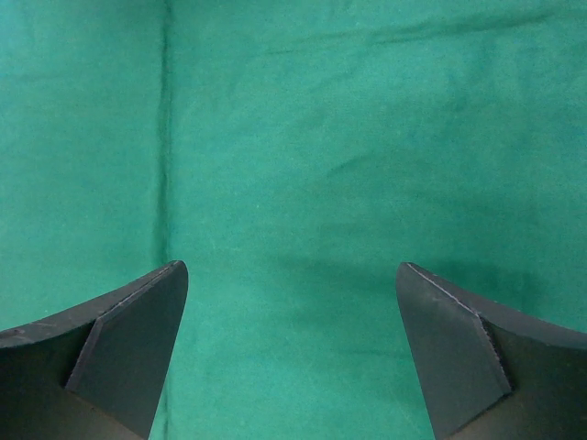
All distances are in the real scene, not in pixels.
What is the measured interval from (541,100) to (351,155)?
10.1 cm

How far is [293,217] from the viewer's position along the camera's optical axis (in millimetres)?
225

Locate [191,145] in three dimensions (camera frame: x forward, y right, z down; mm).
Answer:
(240, -67, -49)

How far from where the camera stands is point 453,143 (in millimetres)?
197

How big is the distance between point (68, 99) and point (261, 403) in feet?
0.848

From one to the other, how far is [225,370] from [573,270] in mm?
215

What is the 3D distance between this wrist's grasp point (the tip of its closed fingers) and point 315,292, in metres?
0.082

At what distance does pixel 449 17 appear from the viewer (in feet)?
0.632

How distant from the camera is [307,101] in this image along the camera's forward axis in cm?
21.7

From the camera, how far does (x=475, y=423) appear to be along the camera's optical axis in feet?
0.272

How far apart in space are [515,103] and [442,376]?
0.155 m

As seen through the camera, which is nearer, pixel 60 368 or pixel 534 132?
pixel 60 368

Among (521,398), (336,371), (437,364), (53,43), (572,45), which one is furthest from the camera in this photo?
(53,43)

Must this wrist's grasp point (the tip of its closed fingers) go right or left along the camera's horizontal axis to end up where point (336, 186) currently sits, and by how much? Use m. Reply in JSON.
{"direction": "right", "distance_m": 0.030}

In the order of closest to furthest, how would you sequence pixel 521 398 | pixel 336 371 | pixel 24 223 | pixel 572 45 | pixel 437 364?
pixel 521 398, pixel 437 364, pixel 572 45, pixel 336 371, pixel 24 223

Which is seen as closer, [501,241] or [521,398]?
[521,398]

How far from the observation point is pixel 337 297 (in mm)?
221

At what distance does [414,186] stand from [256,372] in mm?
156

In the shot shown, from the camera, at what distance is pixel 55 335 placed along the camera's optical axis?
7.2 centimetres

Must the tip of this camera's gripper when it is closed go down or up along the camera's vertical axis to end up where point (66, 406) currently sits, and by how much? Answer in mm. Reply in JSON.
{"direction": "down", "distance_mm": 20}

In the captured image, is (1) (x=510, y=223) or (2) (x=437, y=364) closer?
(2) (x=437, y=364)

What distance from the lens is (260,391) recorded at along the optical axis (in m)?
0.239

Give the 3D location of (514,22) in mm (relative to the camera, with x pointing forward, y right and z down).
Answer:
(185, 115, -102)

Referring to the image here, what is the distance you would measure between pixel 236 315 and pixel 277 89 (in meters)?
0.148

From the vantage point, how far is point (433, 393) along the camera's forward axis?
10.8 centimetres

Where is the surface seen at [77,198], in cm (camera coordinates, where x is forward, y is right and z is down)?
(26.9, -16.1, -1.5)

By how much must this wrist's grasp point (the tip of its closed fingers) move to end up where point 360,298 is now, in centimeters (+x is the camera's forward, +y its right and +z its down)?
(6.7, 4.4, 2.9)
